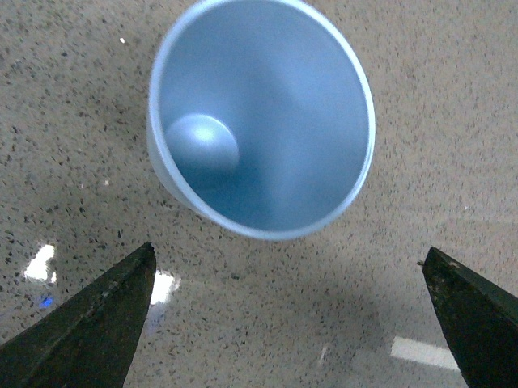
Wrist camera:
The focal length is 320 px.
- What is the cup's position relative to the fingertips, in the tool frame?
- About 0 inches left, 1 inch up and 3 inches forward.
